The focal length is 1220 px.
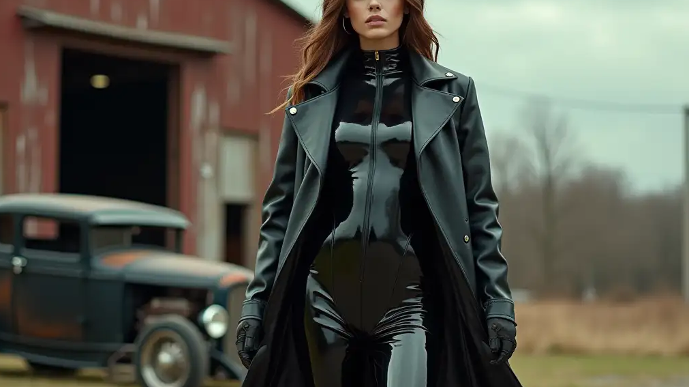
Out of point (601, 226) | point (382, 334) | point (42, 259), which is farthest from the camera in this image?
point (601, 226)

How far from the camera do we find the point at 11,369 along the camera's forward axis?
1244 cm

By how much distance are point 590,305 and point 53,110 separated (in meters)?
10.00

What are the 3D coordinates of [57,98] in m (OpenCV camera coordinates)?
(-4.77, -1.57, 20.24)

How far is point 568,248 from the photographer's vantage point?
54283mm

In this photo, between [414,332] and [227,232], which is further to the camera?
[227,232]

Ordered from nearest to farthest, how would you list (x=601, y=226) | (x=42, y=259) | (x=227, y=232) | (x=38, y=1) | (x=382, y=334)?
1. (x=382, y=334)
2. (x=42, y=259)
3. (x=38, y=1)
4. (x=227, y=232)
5. (x=601, y=226)

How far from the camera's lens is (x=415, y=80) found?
13.6 ft

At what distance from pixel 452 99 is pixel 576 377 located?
8.98 m

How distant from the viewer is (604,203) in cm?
5216

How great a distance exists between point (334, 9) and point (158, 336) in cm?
685

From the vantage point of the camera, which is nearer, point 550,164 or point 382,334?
point 382,334

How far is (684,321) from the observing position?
1776cm

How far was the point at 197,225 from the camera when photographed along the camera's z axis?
888 inches

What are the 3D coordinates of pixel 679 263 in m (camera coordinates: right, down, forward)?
(13.07, 2.71, 48.27)

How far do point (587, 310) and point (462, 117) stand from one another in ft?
52.2

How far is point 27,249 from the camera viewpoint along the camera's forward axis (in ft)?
38.2

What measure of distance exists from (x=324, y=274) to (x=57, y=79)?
56.2 ft

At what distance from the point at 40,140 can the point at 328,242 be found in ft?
55.6

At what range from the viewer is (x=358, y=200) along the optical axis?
3890mm

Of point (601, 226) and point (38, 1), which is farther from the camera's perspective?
point (601, 226)

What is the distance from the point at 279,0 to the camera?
24.0 metres

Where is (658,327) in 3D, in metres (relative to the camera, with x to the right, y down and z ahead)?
(4.51, 1.93, 17.75)
